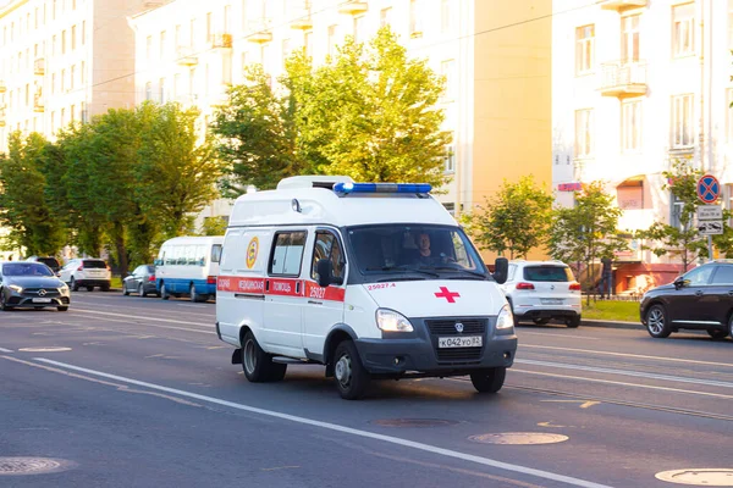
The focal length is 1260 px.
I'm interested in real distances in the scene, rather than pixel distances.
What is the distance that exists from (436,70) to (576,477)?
47.4 metres

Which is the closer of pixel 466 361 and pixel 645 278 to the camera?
pixel 466 361

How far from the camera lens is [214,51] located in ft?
245

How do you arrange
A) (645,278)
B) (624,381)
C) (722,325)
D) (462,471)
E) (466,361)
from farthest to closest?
(645,278), (722,325), (624,381), (466,361), (462,471)

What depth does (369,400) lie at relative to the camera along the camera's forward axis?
534 inches

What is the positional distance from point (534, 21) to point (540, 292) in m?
27.4

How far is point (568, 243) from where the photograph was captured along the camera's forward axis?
1400 inches

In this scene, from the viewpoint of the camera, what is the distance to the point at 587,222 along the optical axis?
34.9m

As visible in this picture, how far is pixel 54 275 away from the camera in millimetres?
38125

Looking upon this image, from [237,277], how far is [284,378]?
4.76 ft

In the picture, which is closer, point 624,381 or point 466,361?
point 466,361

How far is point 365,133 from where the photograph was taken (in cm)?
4481

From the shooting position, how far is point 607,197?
35406 mm

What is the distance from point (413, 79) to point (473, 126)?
8657mm

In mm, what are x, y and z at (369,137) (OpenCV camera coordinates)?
(108, -3788, 44750)

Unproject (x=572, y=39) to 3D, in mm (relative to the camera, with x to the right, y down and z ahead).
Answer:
(7930, -7883, 48656)

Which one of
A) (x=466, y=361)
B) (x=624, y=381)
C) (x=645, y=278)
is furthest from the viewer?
(x=645, y=278)

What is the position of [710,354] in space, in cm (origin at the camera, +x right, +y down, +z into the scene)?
(575, 185, 2112)

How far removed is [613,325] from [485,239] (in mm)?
7949

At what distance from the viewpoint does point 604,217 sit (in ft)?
115

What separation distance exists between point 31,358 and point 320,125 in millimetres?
28100

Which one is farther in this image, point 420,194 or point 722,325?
point 722,325

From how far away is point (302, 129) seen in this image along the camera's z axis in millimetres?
48094
